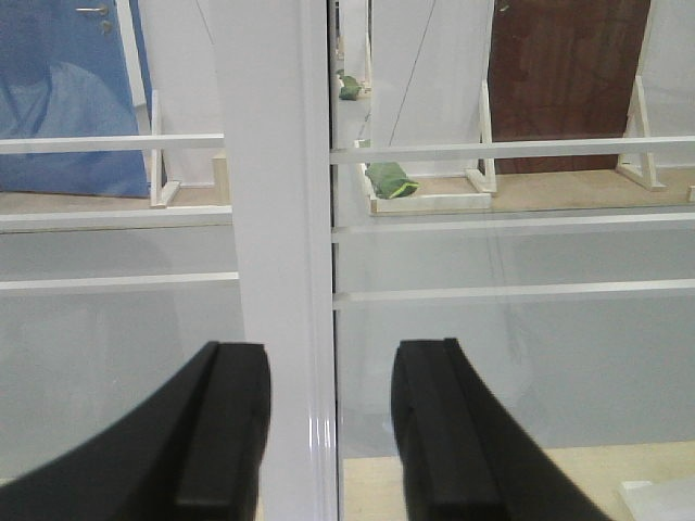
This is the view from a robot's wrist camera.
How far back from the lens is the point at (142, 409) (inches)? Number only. 3.5
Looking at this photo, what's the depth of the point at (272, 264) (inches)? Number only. 16.5
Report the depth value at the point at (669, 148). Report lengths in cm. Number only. 45.5
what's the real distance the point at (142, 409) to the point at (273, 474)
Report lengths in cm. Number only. 46.9
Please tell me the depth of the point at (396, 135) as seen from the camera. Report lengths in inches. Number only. 17.3
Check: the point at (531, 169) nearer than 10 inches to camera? No.
